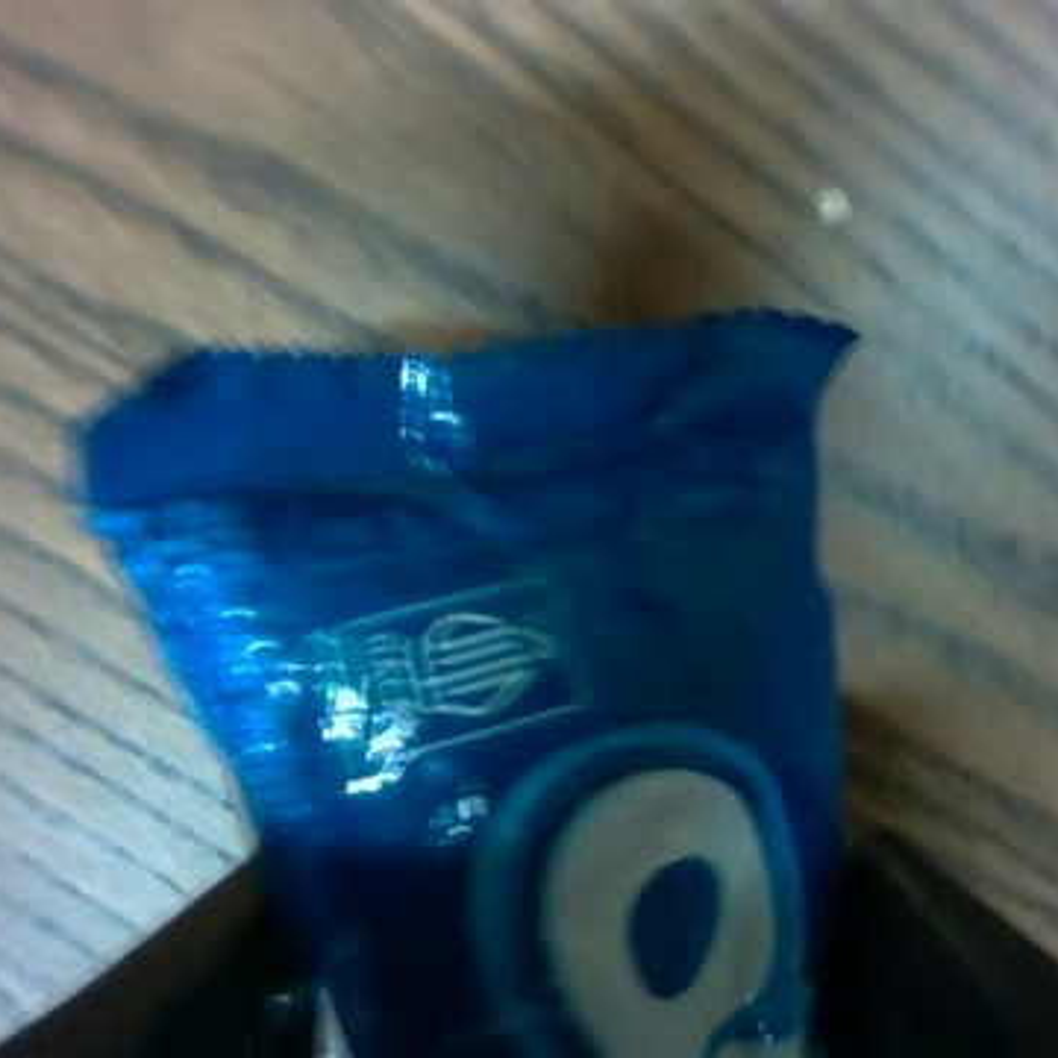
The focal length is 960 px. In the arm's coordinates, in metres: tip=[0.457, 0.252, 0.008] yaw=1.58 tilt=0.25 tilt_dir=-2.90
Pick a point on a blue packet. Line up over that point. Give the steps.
Blue packet: at (506, 733)
Going straight down, the gripper lands at: (582, 875)
Offset right in the picture ≈ -0.004 m
Offset up in the picture ≈ 0.023 m
Picture right, in the arm's axes = (cos(yaw), sin(yaw)) = (cos(1.58), sin(1.58)) = (-0.009, 1.000)
Picture up, in the arm's axes = (-sin(yaw), cos(yaw)) = (-1.000, -0.009)
Move = offset right · picture right + offset up · picture up = -0.004 · (-0.009, 1.000) + 0.023 · (-1.000, -0.009) = (-0.023, -0.004) m
Target = tip + move = (0.457, 0.252) + (-0.023, -0.004) = (0.434, 0.248) m
Length of the move = √((-0.023)² + (-0.004)²) = 0.023 m
Lined up already (within 0.02 m)? 0.023 ≥ 0.02, so no
